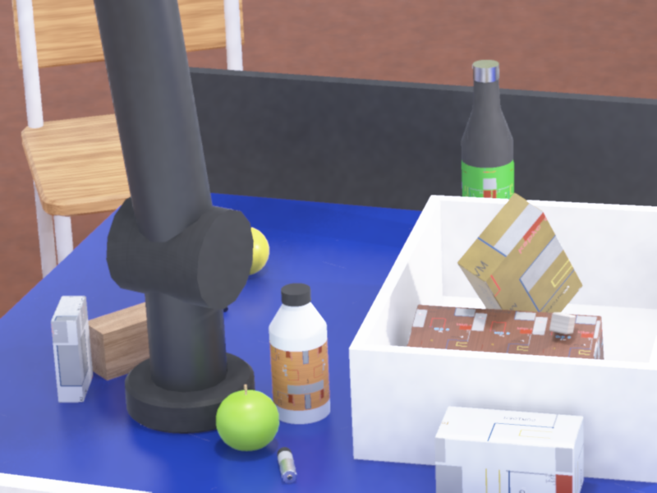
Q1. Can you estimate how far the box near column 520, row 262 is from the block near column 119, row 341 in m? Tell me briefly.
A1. About 0.44 metres apart.

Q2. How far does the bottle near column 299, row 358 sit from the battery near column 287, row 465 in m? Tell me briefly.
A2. That's roughly 0.13 metres.

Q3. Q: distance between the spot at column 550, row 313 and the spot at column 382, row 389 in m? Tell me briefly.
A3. Approximately 0.22 metres.

